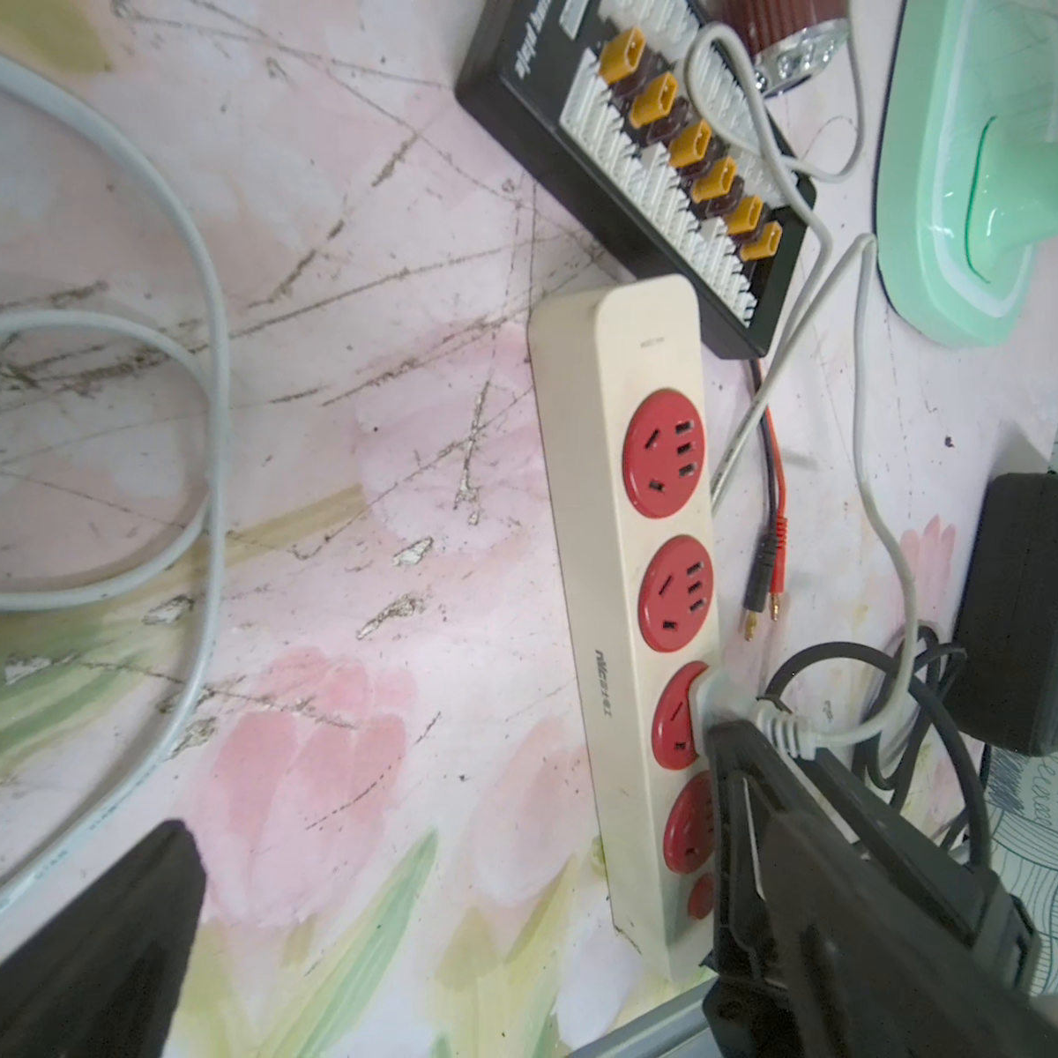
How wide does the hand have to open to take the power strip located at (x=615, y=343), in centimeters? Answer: 5.1
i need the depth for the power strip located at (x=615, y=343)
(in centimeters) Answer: 16.6
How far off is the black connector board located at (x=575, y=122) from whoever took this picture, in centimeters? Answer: 16.0
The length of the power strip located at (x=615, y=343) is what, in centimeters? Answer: 24.4
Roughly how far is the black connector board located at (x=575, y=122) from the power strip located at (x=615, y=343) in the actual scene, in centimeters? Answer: 5.6
